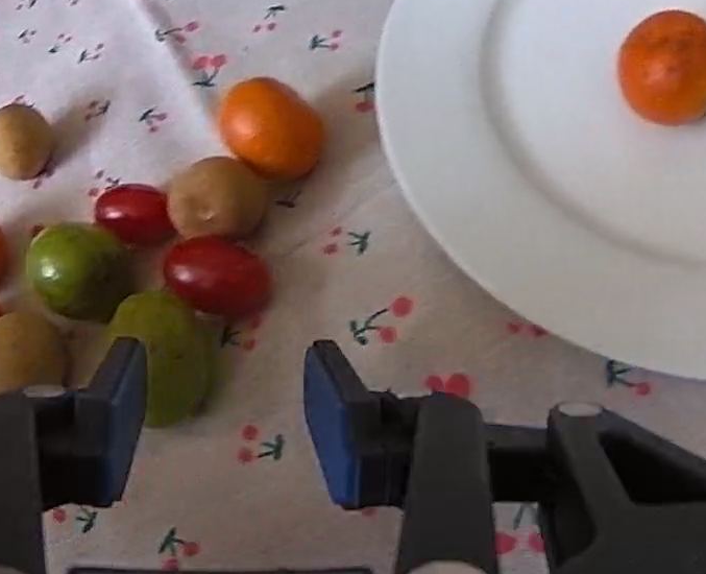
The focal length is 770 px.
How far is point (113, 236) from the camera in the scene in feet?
0.726

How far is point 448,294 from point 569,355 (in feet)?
0.117

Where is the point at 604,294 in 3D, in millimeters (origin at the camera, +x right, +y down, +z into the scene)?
(59, 3, 177)

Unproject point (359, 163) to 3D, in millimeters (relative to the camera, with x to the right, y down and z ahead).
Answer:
(2, -37, 232)

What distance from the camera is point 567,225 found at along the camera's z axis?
0.630 ft

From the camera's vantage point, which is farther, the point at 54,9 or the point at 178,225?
the point at 54,9

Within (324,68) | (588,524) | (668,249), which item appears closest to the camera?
(588,524)

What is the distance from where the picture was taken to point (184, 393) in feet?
0.636

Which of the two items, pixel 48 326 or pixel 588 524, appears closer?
pixel 588 524

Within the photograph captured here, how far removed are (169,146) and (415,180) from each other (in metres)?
0.098

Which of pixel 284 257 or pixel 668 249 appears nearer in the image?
pixel 668 249

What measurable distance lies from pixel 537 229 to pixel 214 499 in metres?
0.105

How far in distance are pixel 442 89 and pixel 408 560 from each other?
0.578ft

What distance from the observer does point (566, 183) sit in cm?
20.3

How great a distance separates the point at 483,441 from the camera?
9.0 cm

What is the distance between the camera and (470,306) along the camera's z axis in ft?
0.644

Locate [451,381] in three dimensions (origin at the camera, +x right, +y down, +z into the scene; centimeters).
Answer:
(2.4, 2.3, 18.9)

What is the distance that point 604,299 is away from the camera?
17.6 cm

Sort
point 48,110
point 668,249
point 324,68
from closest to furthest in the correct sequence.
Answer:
point 668,249 < point 324,68 < point 48,110

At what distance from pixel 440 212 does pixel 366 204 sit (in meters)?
0.032

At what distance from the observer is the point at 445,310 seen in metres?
0.197

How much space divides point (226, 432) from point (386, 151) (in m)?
0.086

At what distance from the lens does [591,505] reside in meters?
0.074
